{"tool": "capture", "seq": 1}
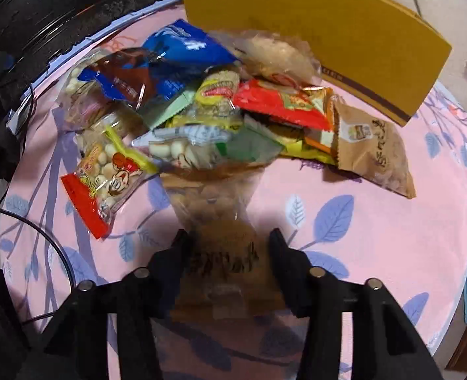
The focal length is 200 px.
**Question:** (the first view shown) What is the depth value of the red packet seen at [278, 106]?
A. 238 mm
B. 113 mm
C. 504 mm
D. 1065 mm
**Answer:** B. 113 mm

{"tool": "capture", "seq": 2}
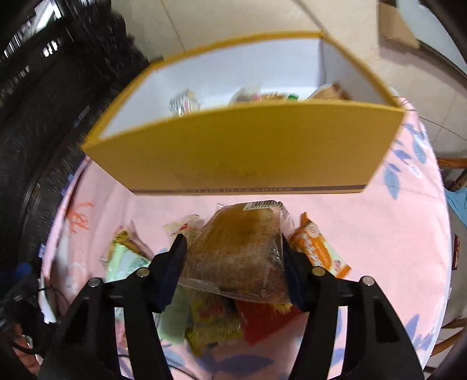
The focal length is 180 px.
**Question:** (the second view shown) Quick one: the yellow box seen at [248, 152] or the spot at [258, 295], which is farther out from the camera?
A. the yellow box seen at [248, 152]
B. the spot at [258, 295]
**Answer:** A. the yellow box seen at [248, 152]

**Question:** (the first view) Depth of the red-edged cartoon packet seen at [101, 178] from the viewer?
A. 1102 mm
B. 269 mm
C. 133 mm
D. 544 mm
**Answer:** C. 133 mm

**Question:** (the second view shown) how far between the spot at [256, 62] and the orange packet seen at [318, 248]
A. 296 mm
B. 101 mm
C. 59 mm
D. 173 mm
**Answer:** A. 296 mm

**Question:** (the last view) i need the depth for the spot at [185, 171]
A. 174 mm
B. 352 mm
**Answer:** A. 174 mm

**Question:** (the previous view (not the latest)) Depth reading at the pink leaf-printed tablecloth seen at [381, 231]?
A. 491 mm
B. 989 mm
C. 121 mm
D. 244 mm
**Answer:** C. 121 mm

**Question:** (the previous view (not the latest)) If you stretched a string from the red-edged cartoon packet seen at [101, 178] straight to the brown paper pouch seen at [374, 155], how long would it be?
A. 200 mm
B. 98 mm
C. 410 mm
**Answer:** A. 200 mm

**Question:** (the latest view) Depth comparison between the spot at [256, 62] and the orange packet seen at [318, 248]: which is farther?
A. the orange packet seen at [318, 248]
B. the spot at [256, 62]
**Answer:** B. the spot at [256, 62]

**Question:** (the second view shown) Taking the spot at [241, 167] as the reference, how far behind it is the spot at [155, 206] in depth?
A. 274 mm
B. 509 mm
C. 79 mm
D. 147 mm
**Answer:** C. 79 mm

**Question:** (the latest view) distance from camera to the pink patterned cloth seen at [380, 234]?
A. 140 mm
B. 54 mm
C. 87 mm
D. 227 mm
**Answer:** A. 140 mm

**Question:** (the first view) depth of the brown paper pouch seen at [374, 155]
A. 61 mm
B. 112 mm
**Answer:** B. 112 mm

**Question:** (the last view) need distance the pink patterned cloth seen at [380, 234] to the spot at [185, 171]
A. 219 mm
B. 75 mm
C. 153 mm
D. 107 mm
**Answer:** A. 219 mm

